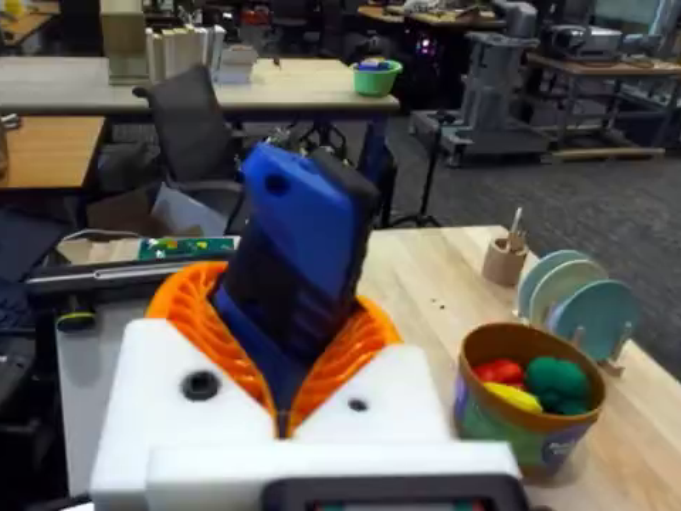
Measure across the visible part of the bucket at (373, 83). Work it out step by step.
Real span: about 18.5 cm
Edge pixels: (354, 82), (396, 76)
Span in the image = sqrt((396 - 354)^2 + (82 - 76)^2) = 42 px
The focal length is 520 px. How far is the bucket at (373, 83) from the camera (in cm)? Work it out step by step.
Depth = focal length * real span / span in the image = 520 * 18.5 / 42 = 229.0 cm
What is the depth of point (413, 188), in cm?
338.7
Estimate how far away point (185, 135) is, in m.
1.736
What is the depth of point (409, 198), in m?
3.248
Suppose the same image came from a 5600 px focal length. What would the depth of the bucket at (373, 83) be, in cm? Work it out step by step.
Depth = focal length * real span / span in the image = 5600 * 18.5 / 42 = 2466.7 cm
